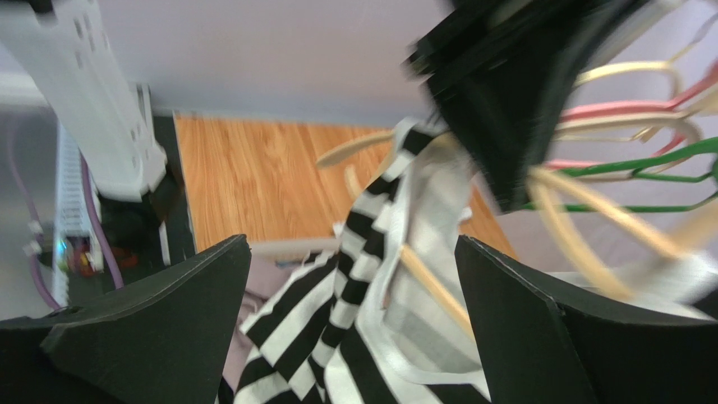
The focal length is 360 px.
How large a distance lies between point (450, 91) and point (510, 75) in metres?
0.032

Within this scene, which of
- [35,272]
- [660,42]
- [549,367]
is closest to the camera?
[549,367]

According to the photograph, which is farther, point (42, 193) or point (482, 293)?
point (42, 193)

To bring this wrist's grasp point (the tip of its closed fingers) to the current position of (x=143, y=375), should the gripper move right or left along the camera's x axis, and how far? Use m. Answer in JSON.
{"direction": "left", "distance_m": 0.044}

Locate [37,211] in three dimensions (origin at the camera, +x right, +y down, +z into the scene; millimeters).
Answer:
(-421, 15, 475)

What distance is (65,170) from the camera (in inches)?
20.58

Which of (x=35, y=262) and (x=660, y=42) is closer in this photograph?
(x=35, y=262)

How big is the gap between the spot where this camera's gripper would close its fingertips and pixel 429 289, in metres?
0.103

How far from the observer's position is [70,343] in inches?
2.23

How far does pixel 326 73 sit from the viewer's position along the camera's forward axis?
78.4cm

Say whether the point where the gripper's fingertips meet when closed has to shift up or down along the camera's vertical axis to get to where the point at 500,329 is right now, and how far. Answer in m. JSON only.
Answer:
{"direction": "down", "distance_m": 0.021}

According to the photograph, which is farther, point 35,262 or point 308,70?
point 308,70

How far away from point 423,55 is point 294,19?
559 millimetres

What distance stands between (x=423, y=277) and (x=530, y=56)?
137 mm

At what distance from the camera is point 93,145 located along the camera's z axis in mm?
340

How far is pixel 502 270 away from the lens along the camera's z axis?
4.07 inches

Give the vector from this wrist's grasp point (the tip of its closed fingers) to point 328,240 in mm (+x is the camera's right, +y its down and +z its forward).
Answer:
(-38, 44, 405)

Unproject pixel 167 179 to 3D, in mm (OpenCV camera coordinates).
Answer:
(-221, -25, 425)

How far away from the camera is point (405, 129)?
9.50 inches

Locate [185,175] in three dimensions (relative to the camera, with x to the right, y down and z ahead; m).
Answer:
(-0.283, -0.043, 0.605)

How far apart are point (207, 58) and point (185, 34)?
56mm

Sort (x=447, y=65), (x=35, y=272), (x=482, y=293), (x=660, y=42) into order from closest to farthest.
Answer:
(x=482, y=293), (x=447, y=65), (x=35, y=272), (x=660, y=42)

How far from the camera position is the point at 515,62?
0.170 metres

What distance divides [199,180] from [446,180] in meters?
0.493

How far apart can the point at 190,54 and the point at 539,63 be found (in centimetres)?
64.4

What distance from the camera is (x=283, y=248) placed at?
1.624 ft

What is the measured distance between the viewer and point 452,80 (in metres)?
0.188
